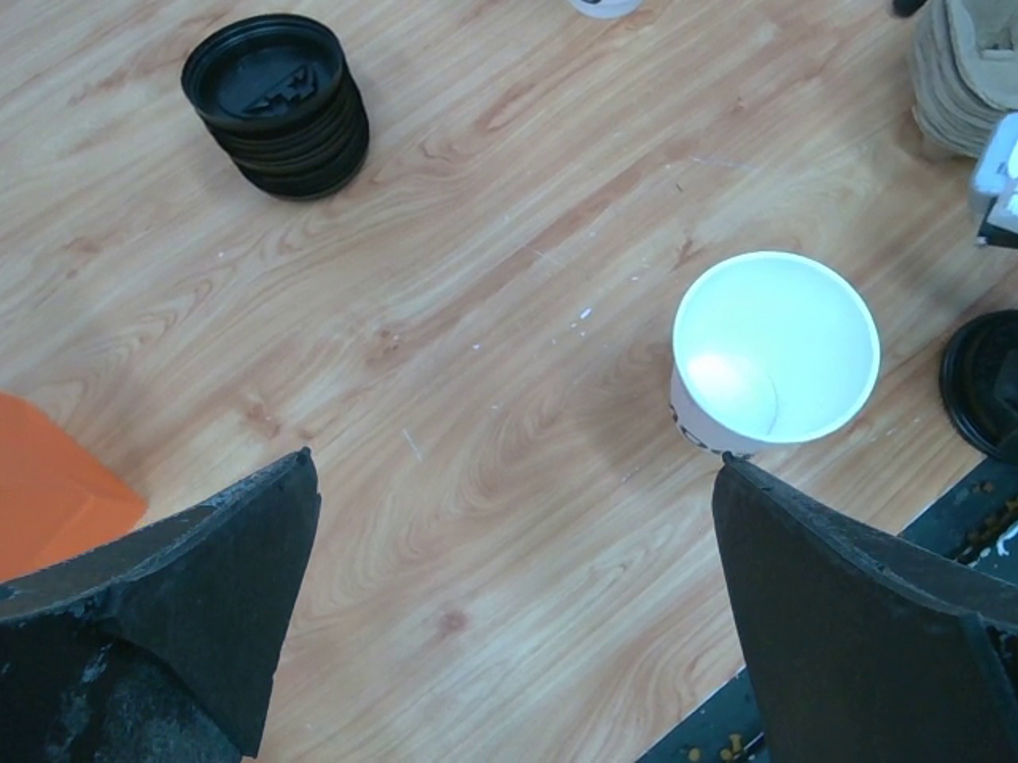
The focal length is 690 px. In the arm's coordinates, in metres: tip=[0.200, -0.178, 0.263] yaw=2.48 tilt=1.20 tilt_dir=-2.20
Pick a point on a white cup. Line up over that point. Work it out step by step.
White cup: at (773, 325)
Spot straight below the gripper: (552, 553)
Offset right in the picture ≈ 0.118 m
Offset up in the picture ≈ 0.112 m
Picture right, in the arm's axes = (cos(yaw), sin(yaw)) = (cos(2.48), sin(2.48)) = (-0.789, 0.614)
Picture up, in the arm's axes = (-sin(yaw), cos(yaw)) = (-0.614, -0.789)
Move = offset right · picture right + offset up · picture up = 0.118 · (-0.789, 0.614) + 0.112 · (-0.614, -0.789) = (-0.162, -0.016) m
New position = tip + move = (0.200, -0.178) + (-0.162, -0.016) = (0.038, -0.194) m
Distance to move = √((-0.162)² + (-0.016)²) = 0.163 m
Lined up to begin with (within 0.02 m)? 0.163 ≥ 0.02, so no
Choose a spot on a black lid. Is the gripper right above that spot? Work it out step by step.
Black lid: at (263, 72)
Spot straight below the gripper: (552, 553)
Offset right in the picture ≈ -0.170 m
Offset up in the picture ≈ 0.275 m
Picture right, in the arm's axes = (cos(yaw), sin(yaw)) = (cos(2.48), sin(2.48)) = (-0.789, 0.614)
Picture up, in the arm's axes = (-sin(yaw), cos(yaw)) = (-0.614, -0.789)
Move = offset right · picture right + offset up · picture up = -0.170 · (-0.789, 0.614) + 0.275 · (-0.614, -0.789) = (-0.035, -0.321) m
New position = tip + move = (0.200, -0.178) + (-0.035, -0.321) = (0.165, -0.499) m
Distance to move = √((-0.035)² + (-0.321)²) = 0.323 m
Lined up (within 0.02 m)? 0.323 ≥ 0.02, so no
